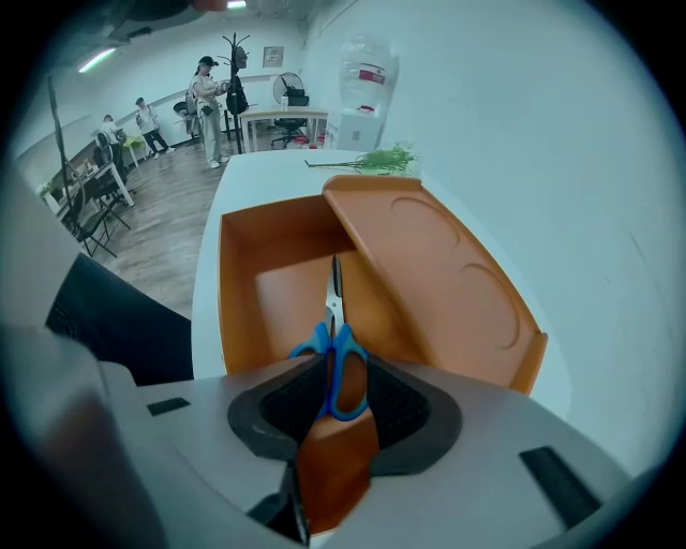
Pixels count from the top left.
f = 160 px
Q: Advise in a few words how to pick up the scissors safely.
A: Grip the handles, keeping blades closed.
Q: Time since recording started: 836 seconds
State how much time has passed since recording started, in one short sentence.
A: 836 seconds have passed since recording started.
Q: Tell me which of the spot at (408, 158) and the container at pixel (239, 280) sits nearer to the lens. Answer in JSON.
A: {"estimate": "container at pixel (239, 280)"}
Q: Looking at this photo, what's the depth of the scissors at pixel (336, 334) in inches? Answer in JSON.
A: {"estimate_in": 5.4}
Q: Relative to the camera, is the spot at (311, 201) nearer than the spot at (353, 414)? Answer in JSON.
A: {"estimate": false}
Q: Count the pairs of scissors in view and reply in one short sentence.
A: There is one pair of scissors.
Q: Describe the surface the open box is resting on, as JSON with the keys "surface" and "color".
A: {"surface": "table", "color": "white"}
